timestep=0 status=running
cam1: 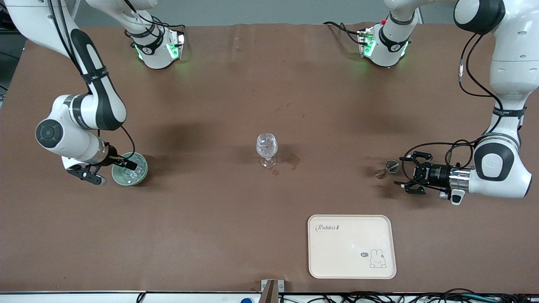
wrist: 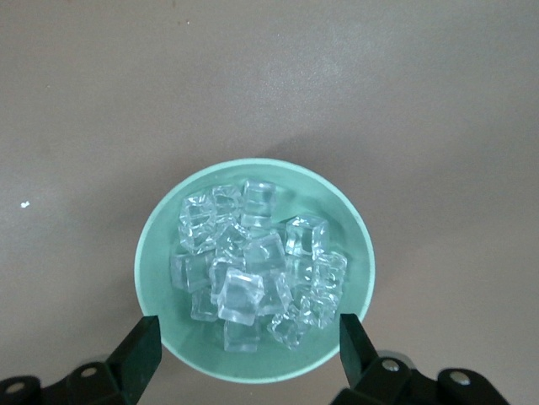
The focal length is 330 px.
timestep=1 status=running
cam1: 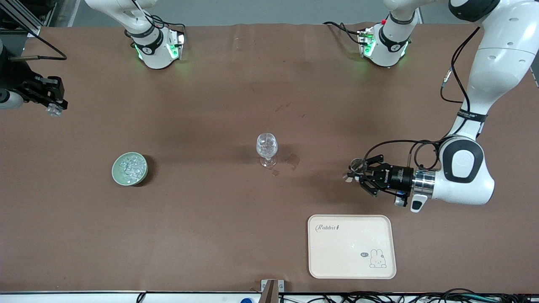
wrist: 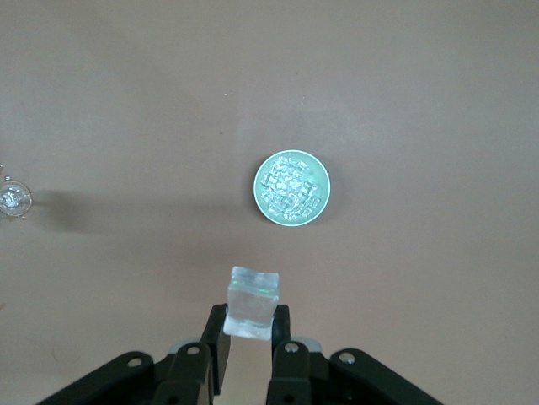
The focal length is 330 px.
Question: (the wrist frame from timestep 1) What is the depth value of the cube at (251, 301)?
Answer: 14.9 cm

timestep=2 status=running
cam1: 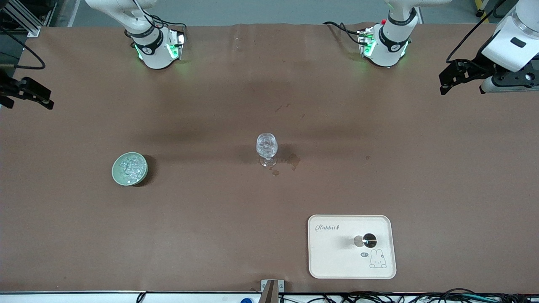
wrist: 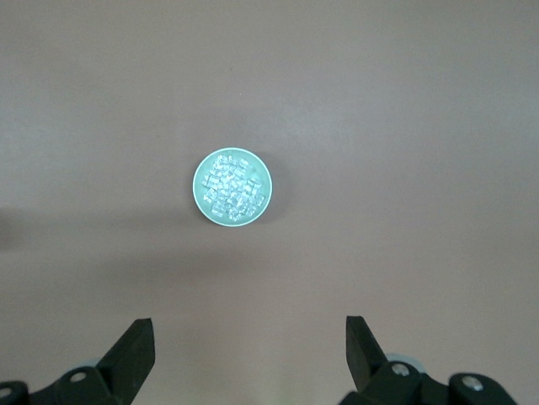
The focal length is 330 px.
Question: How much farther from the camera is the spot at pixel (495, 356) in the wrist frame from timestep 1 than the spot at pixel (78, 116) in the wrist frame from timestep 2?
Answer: 10.0 cm

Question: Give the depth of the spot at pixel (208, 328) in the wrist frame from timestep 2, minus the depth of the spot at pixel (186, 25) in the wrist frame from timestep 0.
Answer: 43.8 cm

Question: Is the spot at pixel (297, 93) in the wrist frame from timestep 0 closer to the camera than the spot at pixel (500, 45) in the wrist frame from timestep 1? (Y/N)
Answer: Y

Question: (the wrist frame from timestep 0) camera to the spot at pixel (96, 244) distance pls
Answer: 22.9 cm

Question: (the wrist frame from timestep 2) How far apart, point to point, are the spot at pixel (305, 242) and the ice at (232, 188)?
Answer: 17.5 cm

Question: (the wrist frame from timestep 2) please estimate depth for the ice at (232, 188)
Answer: 58.3 cm

